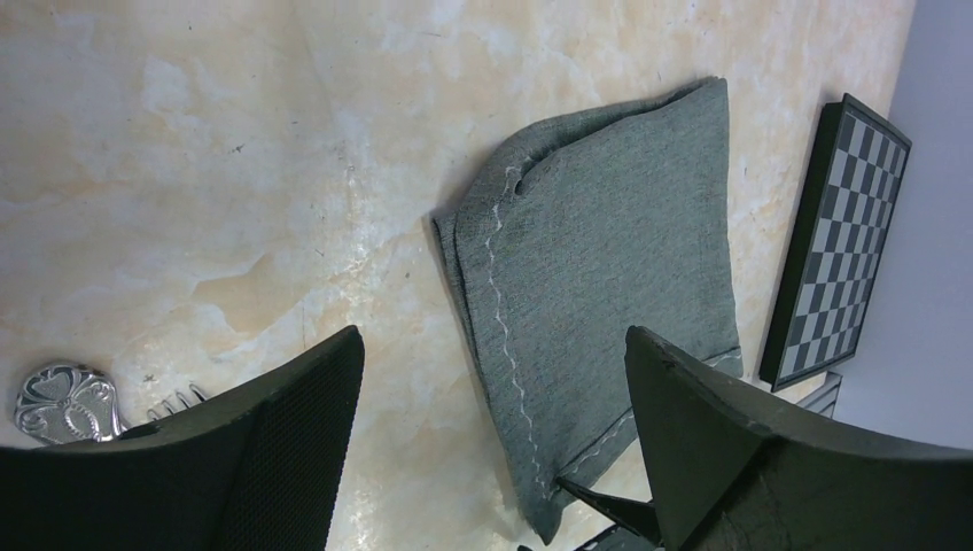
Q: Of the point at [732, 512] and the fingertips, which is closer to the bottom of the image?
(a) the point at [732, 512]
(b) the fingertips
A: a
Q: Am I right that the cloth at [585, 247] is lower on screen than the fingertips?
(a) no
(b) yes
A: a
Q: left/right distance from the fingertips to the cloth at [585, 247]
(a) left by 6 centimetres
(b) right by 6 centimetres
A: b
